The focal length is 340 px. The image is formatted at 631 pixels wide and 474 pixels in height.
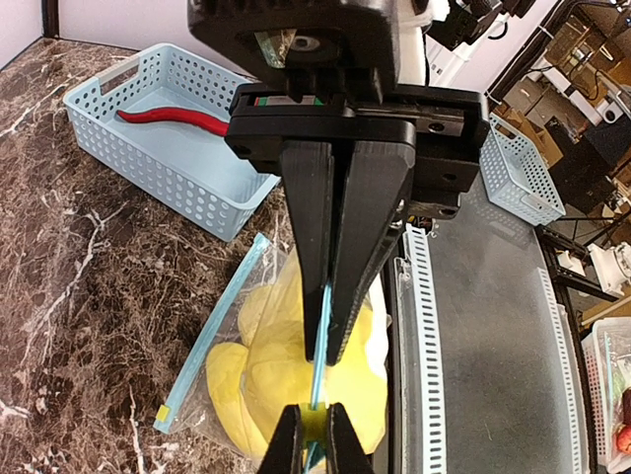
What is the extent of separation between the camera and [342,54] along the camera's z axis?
2.47 inches

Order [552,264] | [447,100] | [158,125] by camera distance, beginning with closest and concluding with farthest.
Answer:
[447,100]
[158,125]
[552,264]

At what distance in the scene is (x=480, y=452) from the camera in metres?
0.353

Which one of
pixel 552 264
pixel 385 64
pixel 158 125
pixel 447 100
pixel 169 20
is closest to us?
pixel 385 64

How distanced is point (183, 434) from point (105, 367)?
10.0cm

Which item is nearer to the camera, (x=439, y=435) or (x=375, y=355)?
(x=375, y=355)

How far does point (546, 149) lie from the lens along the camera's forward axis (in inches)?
108.54

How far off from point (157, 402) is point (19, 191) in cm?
31.6

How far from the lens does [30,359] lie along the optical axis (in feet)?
0.794

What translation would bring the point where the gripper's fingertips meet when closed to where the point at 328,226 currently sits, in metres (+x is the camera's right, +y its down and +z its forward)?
(0.005, -0.058, 0.020)

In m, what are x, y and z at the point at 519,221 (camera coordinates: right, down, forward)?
(0.495, -0.039, 0.684)

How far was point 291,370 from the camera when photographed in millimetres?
125

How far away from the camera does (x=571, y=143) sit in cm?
254.3

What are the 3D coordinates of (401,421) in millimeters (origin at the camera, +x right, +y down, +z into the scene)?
(112, 215, 349)

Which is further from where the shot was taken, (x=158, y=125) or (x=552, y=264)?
(x=552, y=264)

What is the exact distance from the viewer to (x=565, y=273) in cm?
63.3

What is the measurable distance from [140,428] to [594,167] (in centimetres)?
374.6

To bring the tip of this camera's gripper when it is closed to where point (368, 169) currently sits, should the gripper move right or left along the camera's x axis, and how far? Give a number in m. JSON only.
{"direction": "right", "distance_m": 0.017}

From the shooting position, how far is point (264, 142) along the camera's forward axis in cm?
12.2

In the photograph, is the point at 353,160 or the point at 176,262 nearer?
the point at 353,160

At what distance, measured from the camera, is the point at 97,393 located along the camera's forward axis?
10.13 inches

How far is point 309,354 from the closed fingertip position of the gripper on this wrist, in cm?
2.8

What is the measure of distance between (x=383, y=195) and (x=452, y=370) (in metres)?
0.400

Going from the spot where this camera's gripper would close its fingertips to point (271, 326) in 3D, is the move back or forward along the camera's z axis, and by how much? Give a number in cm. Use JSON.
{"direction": "forward", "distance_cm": 5.3}

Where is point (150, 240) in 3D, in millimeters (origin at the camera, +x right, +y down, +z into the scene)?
(-181, 2, 362)

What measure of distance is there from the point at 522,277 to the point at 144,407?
0.662 meters

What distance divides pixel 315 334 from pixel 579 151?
11.881ft
